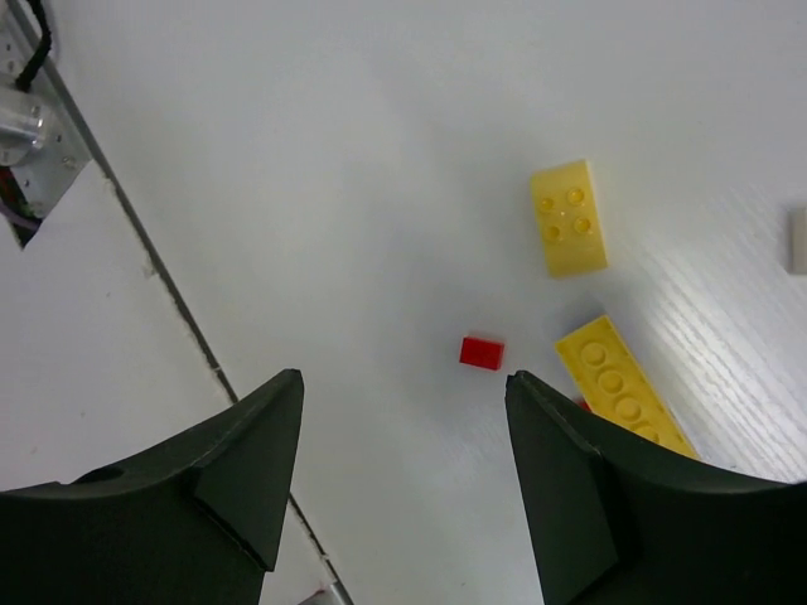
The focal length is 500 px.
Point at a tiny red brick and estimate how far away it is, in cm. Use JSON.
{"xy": [483, 353], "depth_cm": 29.8}
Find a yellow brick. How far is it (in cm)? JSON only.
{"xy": [570, 232], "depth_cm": 26.7}
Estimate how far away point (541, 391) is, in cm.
12.4
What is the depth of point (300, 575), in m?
0.36
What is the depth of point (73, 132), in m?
0.45
